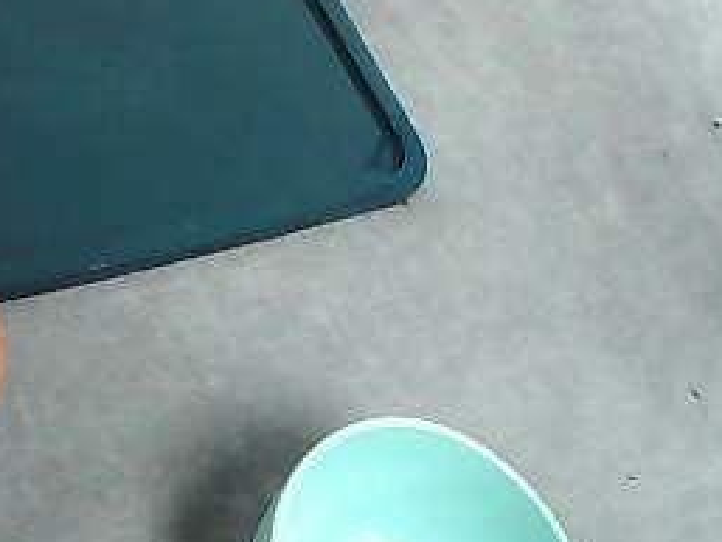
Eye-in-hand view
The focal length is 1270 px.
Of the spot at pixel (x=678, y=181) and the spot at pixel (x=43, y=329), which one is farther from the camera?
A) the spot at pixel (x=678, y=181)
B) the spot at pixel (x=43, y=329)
A

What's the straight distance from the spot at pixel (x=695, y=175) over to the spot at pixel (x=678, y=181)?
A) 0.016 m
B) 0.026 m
A

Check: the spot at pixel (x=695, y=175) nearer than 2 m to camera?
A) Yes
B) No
A

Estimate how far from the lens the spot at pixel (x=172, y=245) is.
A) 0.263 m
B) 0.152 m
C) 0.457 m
C

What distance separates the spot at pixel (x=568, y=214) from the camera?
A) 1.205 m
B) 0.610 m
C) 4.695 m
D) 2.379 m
B

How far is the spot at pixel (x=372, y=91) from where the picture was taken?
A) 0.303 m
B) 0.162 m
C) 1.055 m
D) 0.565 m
D

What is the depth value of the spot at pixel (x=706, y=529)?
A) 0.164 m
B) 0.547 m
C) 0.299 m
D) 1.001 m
B

